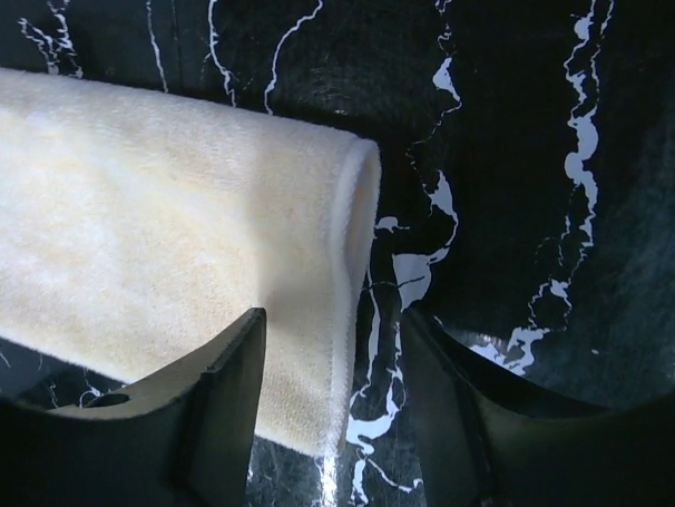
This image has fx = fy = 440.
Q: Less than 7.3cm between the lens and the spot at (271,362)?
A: no
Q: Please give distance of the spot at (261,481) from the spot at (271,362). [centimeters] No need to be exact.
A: Close to 10cm.
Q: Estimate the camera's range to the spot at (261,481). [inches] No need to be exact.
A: It's 9in away.
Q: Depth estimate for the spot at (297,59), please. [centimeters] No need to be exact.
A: Depth: 14cm.
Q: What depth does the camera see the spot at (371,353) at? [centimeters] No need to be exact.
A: That's 17cm.
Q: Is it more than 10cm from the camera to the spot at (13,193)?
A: yes
